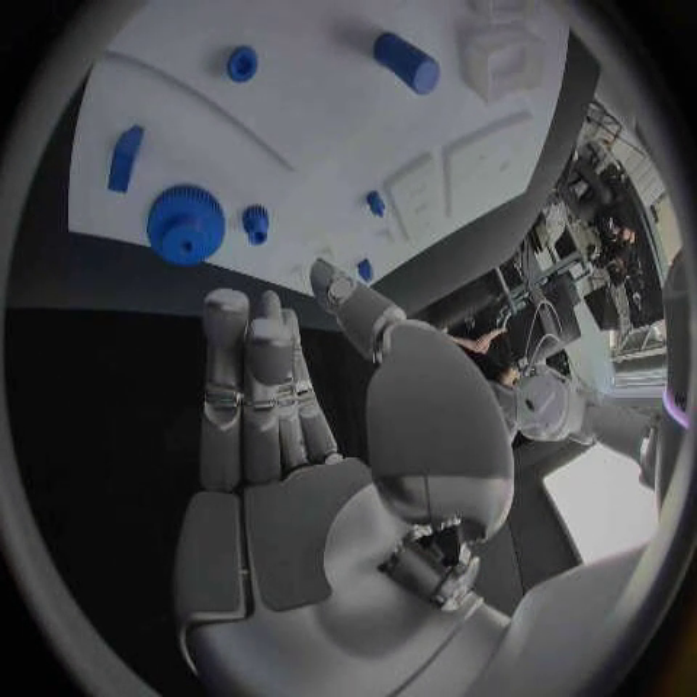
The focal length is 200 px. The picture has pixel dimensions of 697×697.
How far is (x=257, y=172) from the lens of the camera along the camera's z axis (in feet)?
0.361

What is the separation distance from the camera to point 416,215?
20.1cm

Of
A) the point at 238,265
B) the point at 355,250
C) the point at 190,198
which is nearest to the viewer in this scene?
the point at 190,198

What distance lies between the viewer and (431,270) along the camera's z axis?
0.403 metres

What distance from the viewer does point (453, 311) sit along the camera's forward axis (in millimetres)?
1347

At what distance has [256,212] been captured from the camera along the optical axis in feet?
0.428

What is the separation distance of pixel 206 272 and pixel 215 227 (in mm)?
75

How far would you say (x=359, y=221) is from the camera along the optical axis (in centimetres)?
19.6

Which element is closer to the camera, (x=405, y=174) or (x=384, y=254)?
(x=405, y=174)

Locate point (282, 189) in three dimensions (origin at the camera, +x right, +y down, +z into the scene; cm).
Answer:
(-4.8, -10.0, 13.1)

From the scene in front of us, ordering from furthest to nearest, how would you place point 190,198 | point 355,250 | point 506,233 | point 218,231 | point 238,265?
point 506,233 > point 355,250 > point 238,265 > point 218,231 > point 190,198

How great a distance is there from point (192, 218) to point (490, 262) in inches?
26.96

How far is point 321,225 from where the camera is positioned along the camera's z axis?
18.4cm

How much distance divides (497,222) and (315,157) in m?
0.373

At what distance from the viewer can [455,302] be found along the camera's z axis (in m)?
1.318

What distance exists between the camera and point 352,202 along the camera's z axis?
0.169 metres

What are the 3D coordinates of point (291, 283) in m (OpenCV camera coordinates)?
(-0.070, -0.069, 0.254)

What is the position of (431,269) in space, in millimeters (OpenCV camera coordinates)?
(200, -140, 398)

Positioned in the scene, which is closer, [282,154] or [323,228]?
[282,154]

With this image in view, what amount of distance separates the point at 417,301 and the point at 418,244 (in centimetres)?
34.1

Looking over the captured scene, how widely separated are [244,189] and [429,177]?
166mm

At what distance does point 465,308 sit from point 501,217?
3.902 ft
